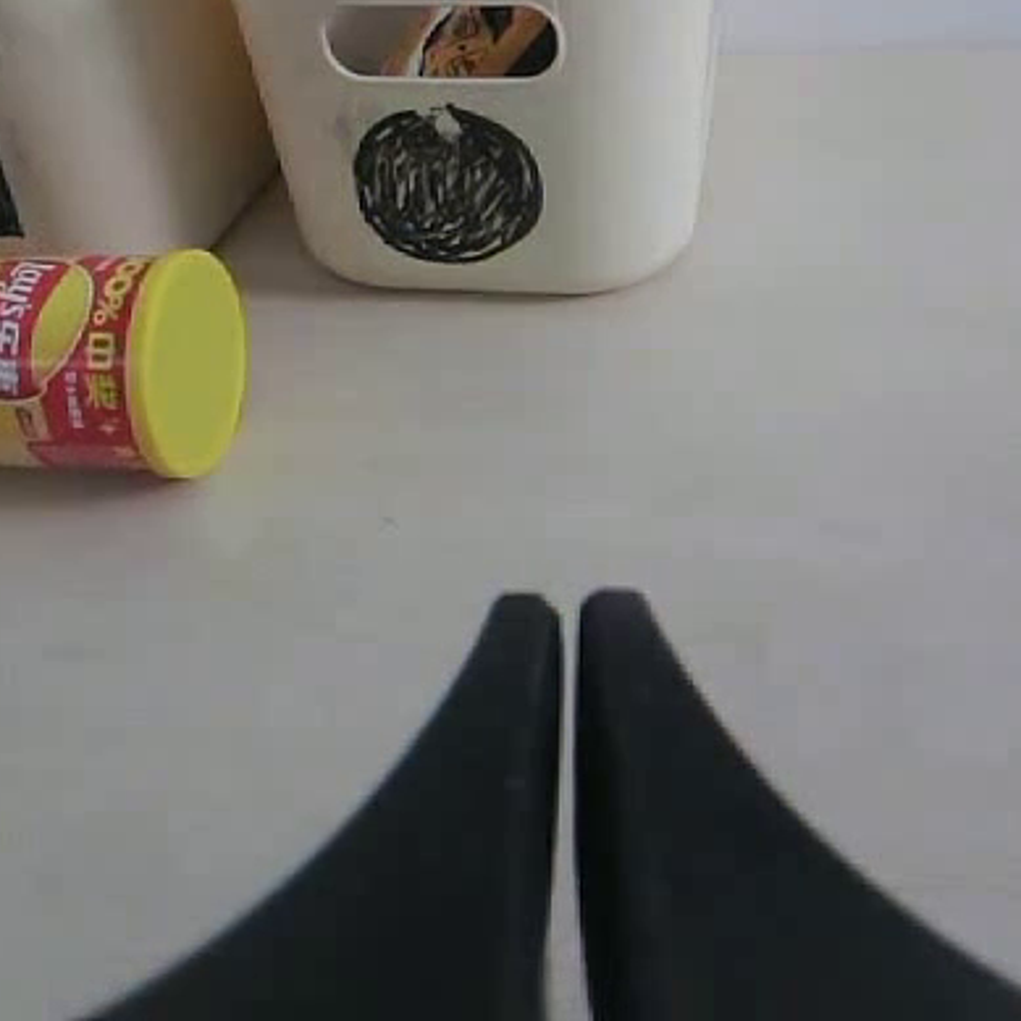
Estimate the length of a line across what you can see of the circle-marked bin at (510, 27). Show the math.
Real size ≈ 16.2 cm
Endpoints: (245, 27), (715, 27)
Size in pixels = 715 - 245 = 470 px
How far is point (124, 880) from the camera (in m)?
0.300
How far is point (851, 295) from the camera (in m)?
0.477
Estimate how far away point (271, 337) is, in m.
0.479
